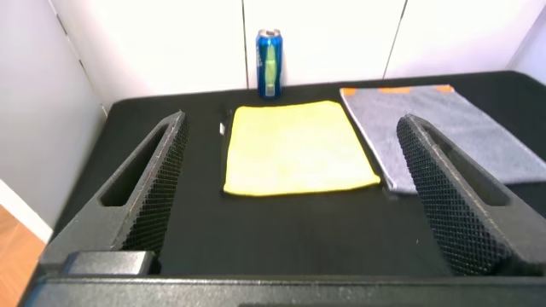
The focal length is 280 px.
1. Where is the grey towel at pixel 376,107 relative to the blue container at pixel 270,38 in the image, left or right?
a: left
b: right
b
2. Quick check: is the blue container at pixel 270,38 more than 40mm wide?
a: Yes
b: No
a
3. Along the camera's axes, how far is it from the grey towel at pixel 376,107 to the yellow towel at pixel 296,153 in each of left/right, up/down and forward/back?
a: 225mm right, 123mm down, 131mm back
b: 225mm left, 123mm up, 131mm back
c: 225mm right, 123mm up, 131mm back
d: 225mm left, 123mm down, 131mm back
d
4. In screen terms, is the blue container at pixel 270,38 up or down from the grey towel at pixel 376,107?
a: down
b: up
b
